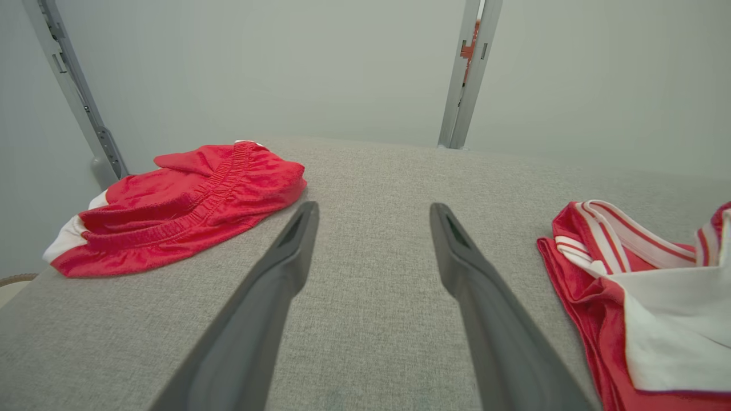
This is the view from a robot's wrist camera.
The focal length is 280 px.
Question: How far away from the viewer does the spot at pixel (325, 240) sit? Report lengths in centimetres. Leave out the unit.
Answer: 25.4

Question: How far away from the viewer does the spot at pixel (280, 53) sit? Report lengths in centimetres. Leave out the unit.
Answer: 67.2

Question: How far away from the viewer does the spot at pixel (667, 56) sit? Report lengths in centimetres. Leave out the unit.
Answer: 61.3

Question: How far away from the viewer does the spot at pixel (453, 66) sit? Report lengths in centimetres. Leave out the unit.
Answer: 67.0

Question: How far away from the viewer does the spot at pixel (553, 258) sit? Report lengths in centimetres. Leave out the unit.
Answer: 23.3

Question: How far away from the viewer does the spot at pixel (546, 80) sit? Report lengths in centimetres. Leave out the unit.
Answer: 66.7

